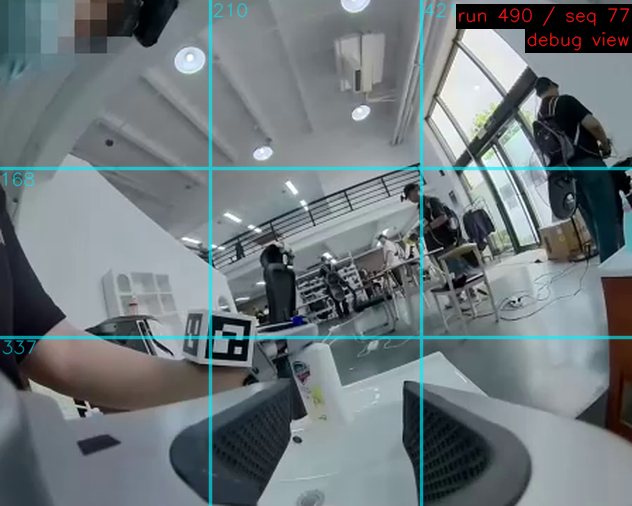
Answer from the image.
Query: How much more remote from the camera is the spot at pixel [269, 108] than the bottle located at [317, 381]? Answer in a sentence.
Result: Relative to the bottle located at [317, 381], the spot at pixel [269, 108] is further back by 5.37m.
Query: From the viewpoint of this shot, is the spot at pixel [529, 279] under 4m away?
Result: yes
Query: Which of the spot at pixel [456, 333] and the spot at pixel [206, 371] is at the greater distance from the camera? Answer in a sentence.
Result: Comparing the spot at pixel [456, 333] with the spot at pixel [206, 371], the object at greater depth is the spot at pixel [456, 333].
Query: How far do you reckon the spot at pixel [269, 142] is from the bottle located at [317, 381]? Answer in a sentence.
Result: distance from the spot at pixel [269, 142] to the bottle located at [317, 381] is roughly 7.63m
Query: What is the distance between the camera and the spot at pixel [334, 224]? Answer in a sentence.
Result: The camera is separated from the spot at pixel [334, 224] by 6.46m.
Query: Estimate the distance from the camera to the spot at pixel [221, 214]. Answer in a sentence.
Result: The distance from the camera to the spot at pixel [221, 214] comes out to 7.58m.
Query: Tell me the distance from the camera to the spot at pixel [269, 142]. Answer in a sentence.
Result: Measured from the camera, the spot at pixel [269, 142] is 6.71m away.
